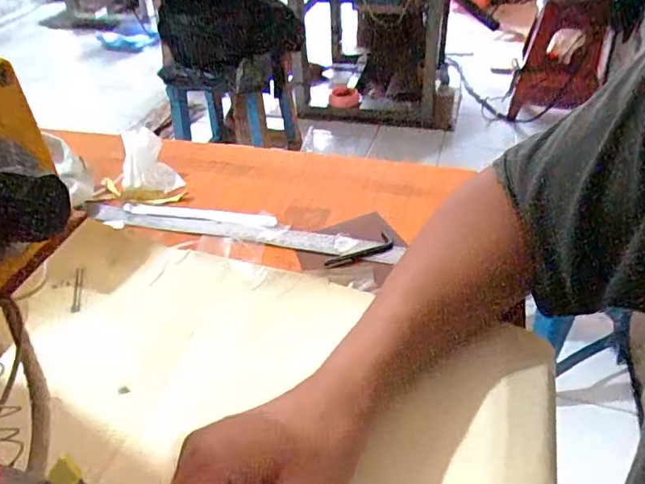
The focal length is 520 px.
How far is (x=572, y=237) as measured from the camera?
0.36 m

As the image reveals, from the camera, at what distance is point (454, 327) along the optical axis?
402mm

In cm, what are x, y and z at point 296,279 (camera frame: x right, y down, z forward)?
(-2.3, 3.2, 44.5)

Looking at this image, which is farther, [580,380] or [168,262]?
[580,380]

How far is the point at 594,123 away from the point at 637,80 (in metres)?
0.04

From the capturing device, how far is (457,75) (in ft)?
8.76

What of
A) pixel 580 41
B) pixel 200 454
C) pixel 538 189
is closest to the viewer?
pixel 200 454

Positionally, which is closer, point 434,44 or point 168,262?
point 168,262

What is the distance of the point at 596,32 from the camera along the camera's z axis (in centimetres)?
216.8

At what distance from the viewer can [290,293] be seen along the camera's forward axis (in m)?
0.44

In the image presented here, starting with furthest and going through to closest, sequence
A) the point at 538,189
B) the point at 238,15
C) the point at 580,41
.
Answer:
the point at 580,41 → the point at 238,15 → the point at 538,189

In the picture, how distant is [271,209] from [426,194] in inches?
6.86

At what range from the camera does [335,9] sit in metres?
2.40

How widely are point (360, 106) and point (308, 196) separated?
195.0cm

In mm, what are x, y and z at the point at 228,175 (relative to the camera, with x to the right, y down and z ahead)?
(-112, -80, 617)

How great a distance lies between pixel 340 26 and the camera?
2.65m

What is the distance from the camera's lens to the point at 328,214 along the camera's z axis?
545 mm

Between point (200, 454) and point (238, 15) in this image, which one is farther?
point (238, 15)

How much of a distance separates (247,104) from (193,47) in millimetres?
334

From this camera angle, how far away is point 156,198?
568 millimetres

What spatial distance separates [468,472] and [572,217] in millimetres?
179

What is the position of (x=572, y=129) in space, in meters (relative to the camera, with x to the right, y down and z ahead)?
(0.167, -0.076, 0.346)

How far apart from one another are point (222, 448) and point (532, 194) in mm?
271
